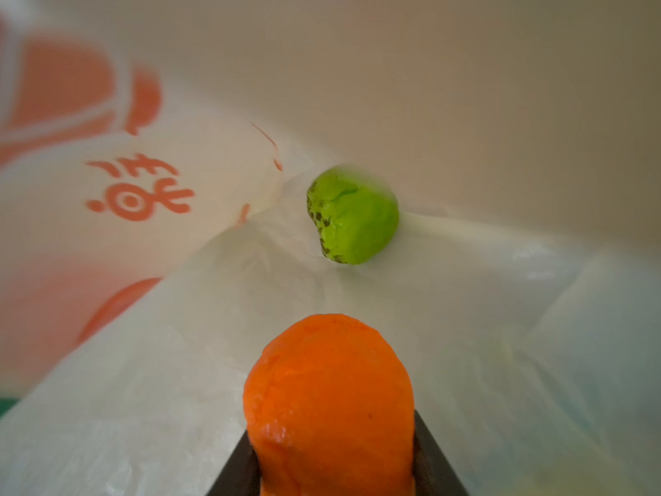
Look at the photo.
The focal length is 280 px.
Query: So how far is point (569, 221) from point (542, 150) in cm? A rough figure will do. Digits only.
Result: 7
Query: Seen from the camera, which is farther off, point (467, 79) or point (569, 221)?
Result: point (467, 79)
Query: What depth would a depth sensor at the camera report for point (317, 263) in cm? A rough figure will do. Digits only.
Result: 27
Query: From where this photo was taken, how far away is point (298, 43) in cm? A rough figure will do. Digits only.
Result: 37
